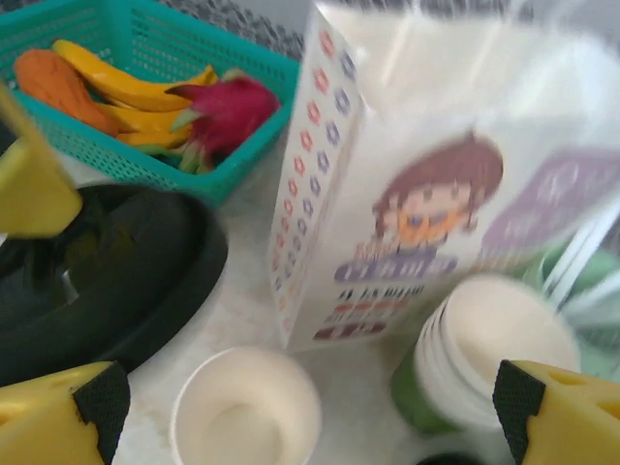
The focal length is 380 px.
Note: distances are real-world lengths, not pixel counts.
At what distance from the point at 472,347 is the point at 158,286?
0.935 ft

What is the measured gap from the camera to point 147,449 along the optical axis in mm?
300

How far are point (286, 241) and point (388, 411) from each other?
0.18m

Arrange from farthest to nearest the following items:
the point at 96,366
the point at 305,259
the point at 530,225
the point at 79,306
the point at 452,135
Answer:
1. the point at 305,259
2. the point at 530,225
3. the point at 452,135
4. the point at 79,306
5. the point at 96,366

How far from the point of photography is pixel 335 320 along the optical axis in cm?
32.6

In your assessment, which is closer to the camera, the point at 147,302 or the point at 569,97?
the point at 147,302

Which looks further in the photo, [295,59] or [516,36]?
[295,59]

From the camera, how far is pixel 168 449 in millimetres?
302

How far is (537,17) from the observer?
0.40 metres

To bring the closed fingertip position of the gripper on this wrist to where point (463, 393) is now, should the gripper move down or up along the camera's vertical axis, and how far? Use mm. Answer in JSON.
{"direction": "down", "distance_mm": 62}

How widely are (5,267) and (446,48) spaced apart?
281mm

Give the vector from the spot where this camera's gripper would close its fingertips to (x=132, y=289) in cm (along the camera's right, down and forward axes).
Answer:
(-5.2, -2.0, 1.7)

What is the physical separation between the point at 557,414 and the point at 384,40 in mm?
239

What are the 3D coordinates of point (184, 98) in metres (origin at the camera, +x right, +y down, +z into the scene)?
(-0.160, -0.176, 0.482)

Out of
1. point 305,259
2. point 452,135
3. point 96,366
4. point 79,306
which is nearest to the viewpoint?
point 96,366

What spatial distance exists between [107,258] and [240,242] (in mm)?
315

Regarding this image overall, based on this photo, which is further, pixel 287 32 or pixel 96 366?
pixel 287 32

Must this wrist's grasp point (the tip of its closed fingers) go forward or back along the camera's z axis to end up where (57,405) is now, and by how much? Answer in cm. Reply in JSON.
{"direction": "back", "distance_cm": 2.4}

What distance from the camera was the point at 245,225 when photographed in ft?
1.49

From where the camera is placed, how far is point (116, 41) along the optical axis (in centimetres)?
56.0

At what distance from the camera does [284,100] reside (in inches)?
20.41

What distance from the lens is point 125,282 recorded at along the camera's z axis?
112mm

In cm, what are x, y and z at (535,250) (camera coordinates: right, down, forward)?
(17.3, 1.1, 29.1)

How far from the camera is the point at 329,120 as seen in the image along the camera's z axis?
0.24 m

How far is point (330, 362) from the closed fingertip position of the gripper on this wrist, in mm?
292

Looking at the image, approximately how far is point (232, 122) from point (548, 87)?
0.31 meters

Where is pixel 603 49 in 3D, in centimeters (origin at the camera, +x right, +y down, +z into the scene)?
(20.8, -13.3, 26.8)
